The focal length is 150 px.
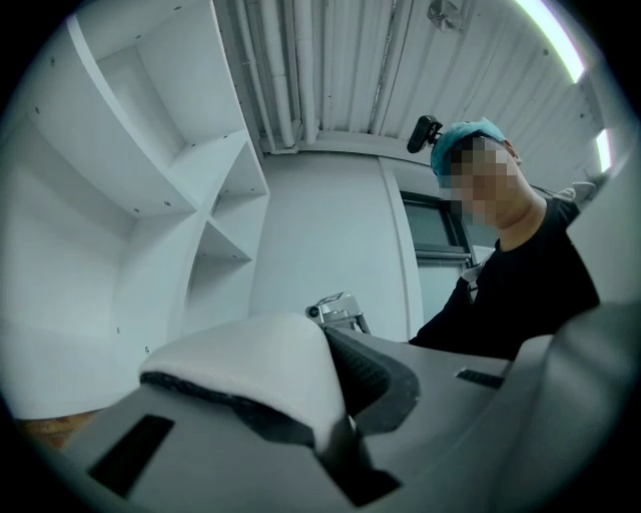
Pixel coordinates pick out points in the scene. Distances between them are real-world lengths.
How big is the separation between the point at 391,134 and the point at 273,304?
1.79 metres

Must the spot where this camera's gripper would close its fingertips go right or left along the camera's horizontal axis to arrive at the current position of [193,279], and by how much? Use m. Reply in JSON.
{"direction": "left", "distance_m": 0.488}

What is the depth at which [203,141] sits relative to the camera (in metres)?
0.34

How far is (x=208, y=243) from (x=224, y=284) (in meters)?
0.16

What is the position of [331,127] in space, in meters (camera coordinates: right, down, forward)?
(0.098, -1.201, 1.173)

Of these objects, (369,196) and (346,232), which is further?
(369,196)

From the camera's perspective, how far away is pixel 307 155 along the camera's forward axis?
4.022ft

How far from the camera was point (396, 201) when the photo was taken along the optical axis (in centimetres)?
103.8

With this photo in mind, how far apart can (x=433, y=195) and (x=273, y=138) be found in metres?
1.78

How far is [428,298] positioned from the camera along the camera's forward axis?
110.8cm

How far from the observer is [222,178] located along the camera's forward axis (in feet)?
1.00

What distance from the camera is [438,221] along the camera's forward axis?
4.964 feet

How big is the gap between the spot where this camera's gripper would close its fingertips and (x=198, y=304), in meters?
0.57

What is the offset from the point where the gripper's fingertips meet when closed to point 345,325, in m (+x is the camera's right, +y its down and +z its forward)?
(0.028, 0.048, 0.097)

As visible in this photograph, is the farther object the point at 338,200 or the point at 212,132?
the point at 338,200

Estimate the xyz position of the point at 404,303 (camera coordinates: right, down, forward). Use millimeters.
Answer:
(481, 275, 786)

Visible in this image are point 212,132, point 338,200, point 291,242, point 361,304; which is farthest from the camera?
point 338,200

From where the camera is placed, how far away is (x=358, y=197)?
3.438 ft

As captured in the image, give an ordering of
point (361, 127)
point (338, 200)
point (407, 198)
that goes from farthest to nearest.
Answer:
1. point (407, 198)
2. point (361, 127)
3. point (338, 200)

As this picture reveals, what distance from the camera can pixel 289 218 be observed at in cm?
97.0

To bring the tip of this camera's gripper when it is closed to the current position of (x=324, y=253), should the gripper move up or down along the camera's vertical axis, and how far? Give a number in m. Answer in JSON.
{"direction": "up", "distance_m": 0.061}

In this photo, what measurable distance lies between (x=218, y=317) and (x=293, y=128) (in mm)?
1384

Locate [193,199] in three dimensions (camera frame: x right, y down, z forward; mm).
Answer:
(-240, -105, 228)

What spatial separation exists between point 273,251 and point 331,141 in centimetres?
105.3

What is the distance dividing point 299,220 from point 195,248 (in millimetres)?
759

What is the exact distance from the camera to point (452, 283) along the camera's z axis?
1161 millimetres
